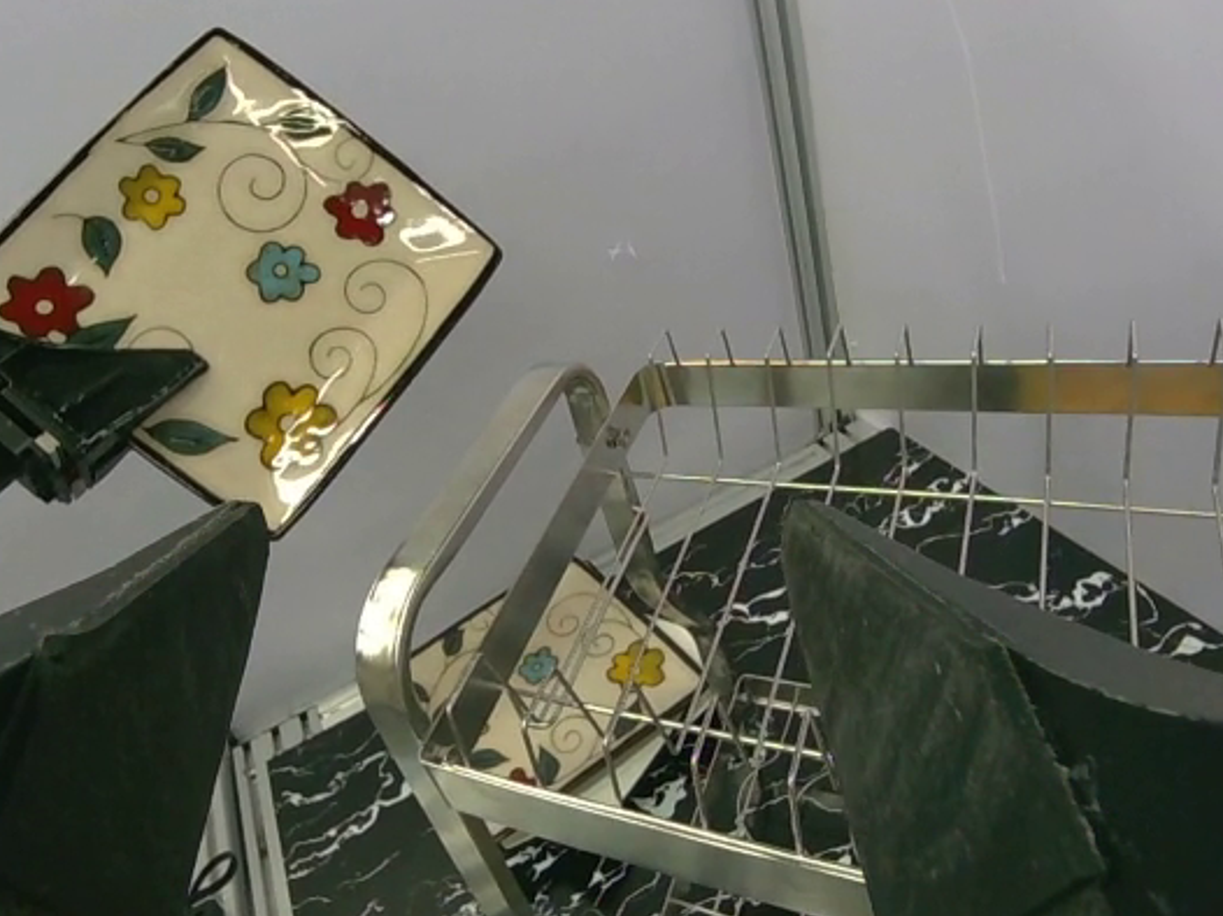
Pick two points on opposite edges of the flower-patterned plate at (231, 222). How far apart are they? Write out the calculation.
True span ≈ 21.0 cm
Edge pixels: (83, 154), (390, 402)
Apparent span = sqrt((390 - 83)^2 + (402 - 154)^2) = 395 px
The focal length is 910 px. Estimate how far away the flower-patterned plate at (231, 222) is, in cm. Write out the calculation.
Distance = focal length * true span / apparent span = 910 * 21.0 / 395 = 48.4 cm
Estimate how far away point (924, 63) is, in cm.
67.3
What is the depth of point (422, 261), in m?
0.522
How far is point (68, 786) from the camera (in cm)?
8.6
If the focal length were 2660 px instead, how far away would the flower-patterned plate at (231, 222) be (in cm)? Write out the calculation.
Distance = focal length * true span / apparent span = 2660 * 21.0 / 395 = 141.4 cm
